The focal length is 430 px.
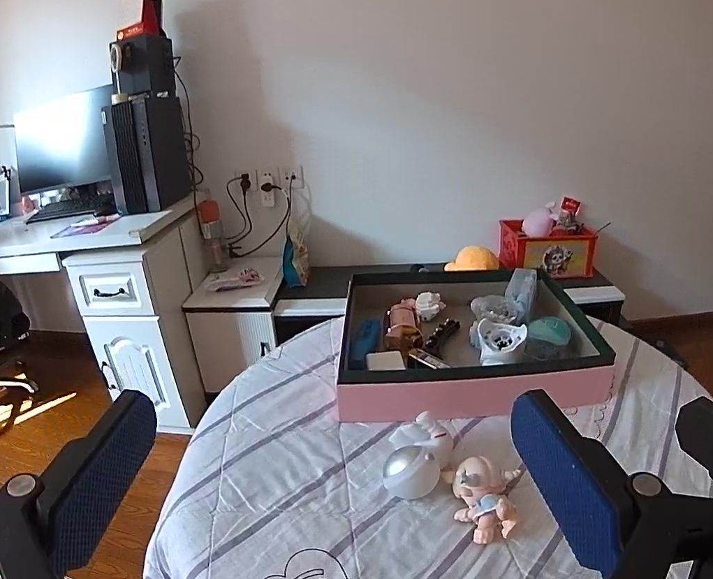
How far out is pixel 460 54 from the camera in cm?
132.9

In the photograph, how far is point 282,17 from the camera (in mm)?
1281

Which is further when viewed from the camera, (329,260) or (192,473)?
(329,260)

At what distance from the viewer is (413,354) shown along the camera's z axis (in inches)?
18.37

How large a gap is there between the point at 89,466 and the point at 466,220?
5.202 feet

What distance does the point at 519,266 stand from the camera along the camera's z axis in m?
1.40

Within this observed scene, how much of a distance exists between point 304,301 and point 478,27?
3.763 ft

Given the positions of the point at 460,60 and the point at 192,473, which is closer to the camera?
the point at 192,473

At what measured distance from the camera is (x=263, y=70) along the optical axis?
135.8 centimetres

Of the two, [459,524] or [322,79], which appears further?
[322,79]

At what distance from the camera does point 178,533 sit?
0.28 metres

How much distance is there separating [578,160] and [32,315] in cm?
270.7

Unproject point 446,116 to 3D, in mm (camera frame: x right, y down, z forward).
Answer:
(325, -608, 1415)

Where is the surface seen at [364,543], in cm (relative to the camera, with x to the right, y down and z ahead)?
(0.8, 18.3, 27.2)

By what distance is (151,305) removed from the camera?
1.12m

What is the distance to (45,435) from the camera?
4.123 ft

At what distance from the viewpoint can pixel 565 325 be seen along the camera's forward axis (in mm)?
473

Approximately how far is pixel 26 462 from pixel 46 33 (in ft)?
5.77

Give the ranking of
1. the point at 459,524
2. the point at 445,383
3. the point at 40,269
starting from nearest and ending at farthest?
the point at 459,524 → the point at 445,383 → the point at 40,269

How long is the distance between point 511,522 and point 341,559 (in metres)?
0.12

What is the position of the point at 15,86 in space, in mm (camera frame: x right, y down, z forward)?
(-1545, -915, 1335)

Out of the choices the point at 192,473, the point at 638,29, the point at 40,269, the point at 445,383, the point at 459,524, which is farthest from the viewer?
the point at 638,29

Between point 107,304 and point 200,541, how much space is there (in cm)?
106.3
